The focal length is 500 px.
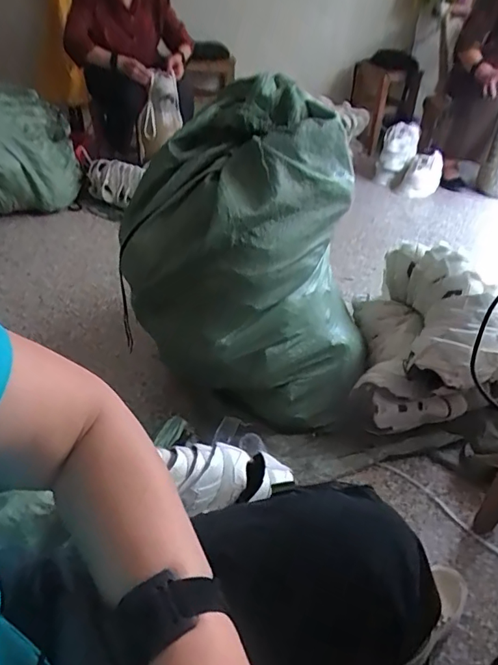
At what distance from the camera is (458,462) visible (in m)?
1.01

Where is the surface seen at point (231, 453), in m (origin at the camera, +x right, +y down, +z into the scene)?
(-0.031, 0.210, 0.869)

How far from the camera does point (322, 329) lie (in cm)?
100.3

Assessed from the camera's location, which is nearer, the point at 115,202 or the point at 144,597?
the point at 144,597

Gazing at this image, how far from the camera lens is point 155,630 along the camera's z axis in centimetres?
27.4

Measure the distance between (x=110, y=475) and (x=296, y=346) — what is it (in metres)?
0.68

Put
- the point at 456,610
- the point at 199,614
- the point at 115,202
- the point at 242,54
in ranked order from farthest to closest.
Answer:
the point at 242,54, the point at 115,202, the point at 456,610, the point at 199,614

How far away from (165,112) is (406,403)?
5.160ft

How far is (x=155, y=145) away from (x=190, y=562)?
78.03 inches

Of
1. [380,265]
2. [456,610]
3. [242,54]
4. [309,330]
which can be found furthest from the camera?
[242,54]

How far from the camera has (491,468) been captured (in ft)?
3.18

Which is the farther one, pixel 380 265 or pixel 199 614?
pixel 380 265

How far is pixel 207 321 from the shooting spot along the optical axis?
90.0 centimetres

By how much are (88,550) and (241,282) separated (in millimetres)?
597

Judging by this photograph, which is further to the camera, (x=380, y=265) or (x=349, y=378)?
(x=380, y=265)

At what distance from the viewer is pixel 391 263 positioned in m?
1.17

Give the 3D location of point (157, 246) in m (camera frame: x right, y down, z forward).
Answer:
(-0.169, -0.159, 0.924)

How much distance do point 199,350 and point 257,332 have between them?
0.386 feet

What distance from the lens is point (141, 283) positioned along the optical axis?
91.9 centimetres

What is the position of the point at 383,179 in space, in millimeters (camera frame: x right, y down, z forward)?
(685, -778, 2531)

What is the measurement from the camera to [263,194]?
861 mm

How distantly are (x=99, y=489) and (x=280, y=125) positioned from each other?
2.560ft

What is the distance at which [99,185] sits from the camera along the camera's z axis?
6.613ft
